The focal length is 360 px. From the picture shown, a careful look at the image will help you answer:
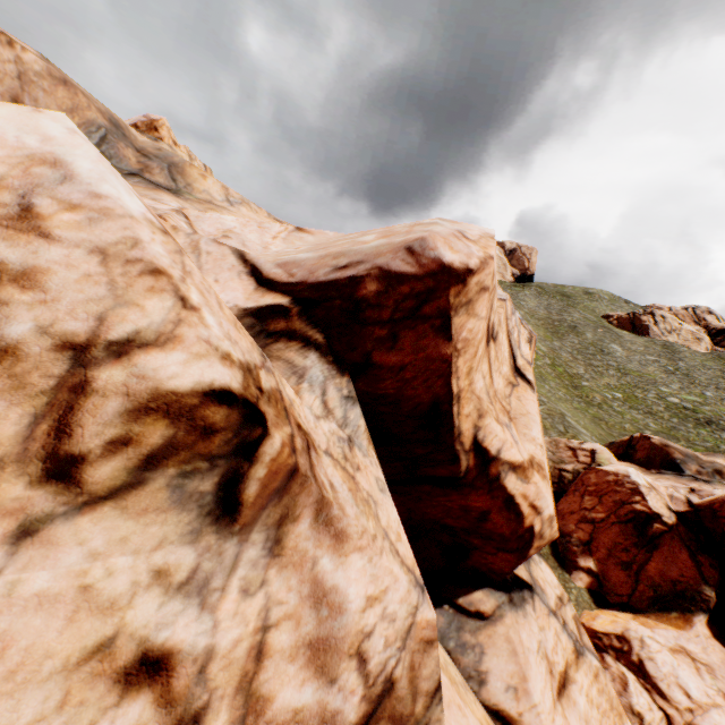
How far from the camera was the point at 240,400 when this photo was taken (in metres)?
3.72

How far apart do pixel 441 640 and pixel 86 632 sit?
8.08 metres

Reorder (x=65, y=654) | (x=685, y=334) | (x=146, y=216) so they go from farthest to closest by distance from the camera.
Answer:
(x=685, y=334), (x=146, y=216), (x=65, y=654)

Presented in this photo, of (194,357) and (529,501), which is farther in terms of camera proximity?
(529,501)

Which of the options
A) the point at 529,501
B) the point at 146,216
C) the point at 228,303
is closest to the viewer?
the point at 146,216

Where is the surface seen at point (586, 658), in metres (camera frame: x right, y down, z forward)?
(6.07, 8.03, 9.83)

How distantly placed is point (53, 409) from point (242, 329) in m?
2.33

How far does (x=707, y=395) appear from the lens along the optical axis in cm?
4312

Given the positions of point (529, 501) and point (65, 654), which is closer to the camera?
point (65, 654)

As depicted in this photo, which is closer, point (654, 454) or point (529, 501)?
point (529, 501)

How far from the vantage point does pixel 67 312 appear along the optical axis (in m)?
3.30

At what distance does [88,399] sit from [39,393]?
347 mm

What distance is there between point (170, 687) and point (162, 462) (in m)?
2.01

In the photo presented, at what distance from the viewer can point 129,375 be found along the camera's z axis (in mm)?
3330

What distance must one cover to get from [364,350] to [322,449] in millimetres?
2076

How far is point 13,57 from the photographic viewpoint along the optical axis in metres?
10.6

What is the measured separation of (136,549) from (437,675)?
4.33 metres

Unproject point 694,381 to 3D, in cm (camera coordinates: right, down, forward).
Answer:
(4345, 244, 4738)

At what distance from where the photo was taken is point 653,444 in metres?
26.0

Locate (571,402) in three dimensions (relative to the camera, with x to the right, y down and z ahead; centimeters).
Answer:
(2177, 419, 3775)

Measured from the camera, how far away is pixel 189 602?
11.5ft

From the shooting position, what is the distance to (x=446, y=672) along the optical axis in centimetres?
648

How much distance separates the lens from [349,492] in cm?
517
